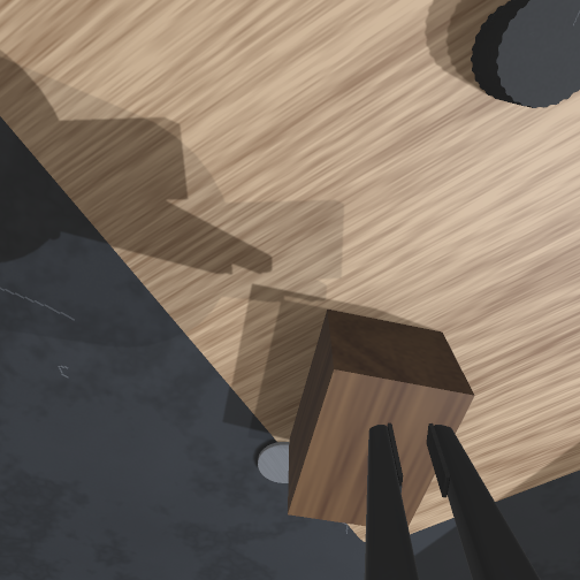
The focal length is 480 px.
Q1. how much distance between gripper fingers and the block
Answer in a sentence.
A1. Distance from the claw tips to the block is estimated at 2.7cm.

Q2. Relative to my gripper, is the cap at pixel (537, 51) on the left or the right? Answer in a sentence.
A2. Relative to the end effector, the cap at pixel (537, 51) falls on the right.

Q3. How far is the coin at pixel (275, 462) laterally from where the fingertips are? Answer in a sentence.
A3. The horizontal offset in the image from the tool tip to the coin at pixel (275, 462) is 3.7cm left.

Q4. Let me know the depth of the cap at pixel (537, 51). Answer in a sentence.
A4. Looking through the camera, the cap at pixel (537, 51) is about 11.1cm away.

